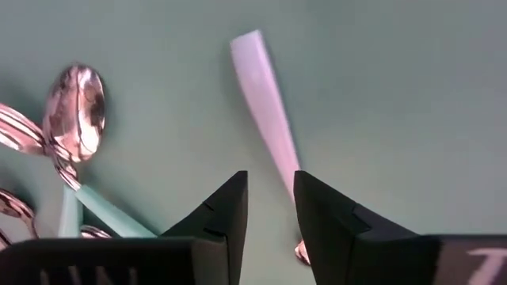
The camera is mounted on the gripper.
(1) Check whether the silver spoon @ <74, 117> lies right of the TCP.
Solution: no
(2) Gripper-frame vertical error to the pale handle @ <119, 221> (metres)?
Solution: Move the gripper 0.058 m down.
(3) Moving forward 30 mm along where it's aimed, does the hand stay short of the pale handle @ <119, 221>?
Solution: yes
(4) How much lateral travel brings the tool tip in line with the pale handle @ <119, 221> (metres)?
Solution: Should be 0.102 m left.
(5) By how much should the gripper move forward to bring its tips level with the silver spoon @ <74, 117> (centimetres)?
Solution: Approximately 4.7 cm.
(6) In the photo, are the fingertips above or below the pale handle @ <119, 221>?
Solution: The fingertips appear above the pale handle @ <119, 221> in the photo.
